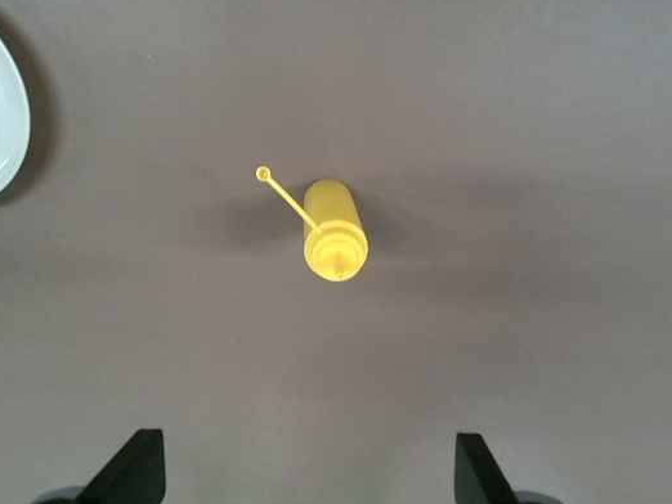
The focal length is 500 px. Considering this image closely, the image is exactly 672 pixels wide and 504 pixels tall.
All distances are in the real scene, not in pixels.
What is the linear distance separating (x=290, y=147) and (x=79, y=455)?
445 mm

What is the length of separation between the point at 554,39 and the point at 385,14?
0.16m

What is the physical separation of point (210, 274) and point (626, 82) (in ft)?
1.49

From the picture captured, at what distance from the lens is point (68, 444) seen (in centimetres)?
58.2

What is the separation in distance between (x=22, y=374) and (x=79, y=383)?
5.9 cm

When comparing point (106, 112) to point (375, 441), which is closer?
point (106, 112)

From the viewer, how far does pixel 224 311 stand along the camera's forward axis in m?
0.54

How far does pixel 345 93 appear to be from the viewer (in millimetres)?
464

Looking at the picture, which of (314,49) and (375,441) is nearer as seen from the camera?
(314,49)

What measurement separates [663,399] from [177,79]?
26.68 inches

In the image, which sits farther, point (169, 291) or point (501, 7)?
point (169, 291)

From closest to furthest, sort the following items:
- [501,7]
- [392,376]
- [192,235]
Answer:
[501,7] < [192,235] < [392,376]

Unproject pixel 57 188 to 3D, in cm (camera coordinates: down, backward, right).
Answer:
(-6.0, -47.8, -26.5)

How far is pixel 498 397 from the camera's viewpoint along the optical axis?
597mm

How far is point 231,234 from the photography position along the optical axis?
1.656 feet

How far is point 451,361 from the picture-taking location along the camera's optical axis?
0.57 m

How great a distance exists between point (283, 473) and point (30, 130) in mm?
472

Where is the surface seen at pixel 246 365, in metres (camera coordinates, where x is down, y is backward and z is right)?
(0.128, -0.559, -0.100)

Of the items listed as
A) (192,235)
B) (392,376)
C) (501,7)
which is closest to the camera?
(501,7)

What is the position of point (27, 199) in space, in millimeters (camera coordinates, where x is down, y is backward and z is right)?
(-50, -481, -295)

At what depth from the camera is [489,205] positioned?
0.51m

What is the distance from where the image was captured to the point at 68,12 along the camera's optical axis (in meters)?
0.43

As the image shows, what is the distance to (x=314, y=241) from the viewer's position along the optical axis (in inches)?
14.39
